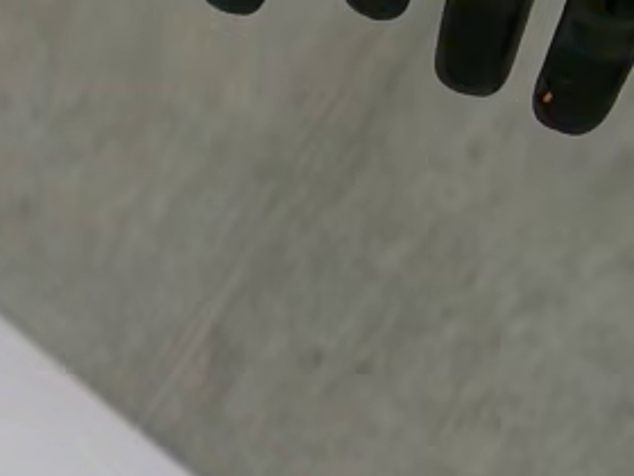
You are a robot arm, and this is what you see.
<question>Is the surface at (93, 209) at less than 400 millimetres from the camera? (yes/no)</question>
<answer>no</answer>
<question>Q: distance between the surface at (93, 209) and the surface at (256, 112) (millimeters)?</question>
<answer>about 174 millimetres</answer>
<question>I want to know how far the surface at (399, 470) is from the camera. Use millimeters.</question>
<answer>about 714 millimetres</answer>
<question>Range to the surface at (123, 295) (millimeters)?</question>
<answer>about 784 millimetres</answer>
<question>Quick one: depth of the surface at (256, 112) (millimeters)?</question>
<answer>about 752 millimetres</answer>
